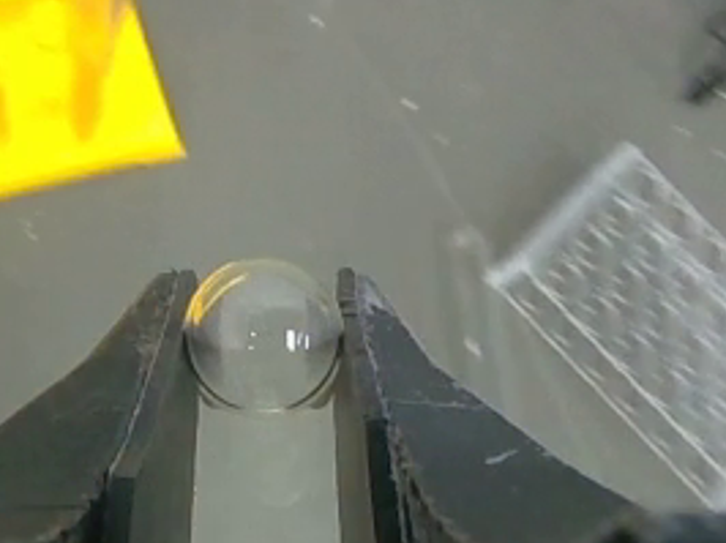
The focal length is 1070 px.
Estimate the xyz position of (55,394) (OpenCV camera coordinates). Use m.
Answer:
(-0.029, 0.012, 0.100)

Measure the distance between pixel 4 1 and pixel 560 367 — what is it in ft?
0.858

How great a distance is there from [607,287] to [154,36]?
0.210m

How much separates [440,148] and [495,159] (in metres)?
0.025

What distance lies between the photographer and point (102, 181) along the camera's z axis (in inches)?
16.34

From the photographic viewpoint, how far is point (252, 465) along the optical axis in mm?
406

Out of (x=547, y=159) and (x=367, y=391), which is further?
(x=547, y=159)

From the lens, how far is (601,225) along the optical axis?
436 mm

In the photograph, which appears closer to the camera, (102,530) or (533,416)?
(102,530)

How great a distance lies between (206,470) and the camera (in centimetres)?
40.0

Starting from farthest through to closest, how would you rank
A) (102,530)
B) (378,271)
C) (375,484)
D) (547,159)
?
(547,159), (378,271), (375,484), (102,530)

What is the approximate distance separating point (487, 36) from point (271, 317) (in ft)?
1.225

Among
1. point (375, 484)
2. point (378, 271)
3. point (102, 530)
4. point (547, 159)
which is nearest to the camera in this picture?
point (102, 530)

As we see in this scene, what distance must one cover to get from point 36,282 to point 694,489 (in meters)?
0.274

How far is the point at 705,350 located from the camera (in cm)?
43.5

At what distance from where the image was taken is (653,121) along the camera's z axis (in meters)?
0.493

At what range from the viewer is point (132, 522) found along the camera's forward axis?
0.087m

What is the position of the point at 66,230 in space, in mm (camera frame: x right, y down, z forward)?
(-115, -16, 407)

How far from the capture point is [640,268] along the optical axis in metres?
0.437

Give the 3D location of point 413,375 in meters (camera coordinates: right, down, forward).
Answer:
(0.005, 0.010, 0.109)

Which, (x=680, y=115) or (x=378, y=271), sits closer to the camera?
(x=378, y=271)

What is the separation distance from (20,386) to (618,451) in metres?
0.237

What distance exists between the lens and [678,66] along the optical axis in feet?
1.656
